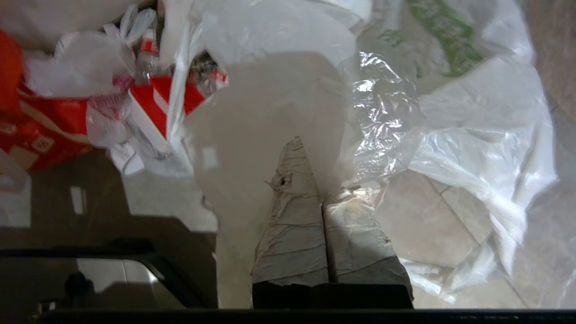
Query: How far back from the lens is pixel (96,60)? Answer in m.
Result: I'd say 0.57 metres.
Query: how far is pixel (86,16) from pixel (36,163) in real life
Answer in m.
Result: I'd say 0.35 metres.
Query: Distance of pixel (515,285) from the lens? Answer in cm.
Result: Roughly 62 centimetres.
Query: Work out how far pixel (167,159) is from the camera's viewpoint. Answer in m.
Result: I'd say 0.63 metres.
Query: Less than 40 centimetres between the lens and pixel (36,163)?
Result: no
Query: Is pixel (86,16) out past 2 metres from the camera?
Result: no
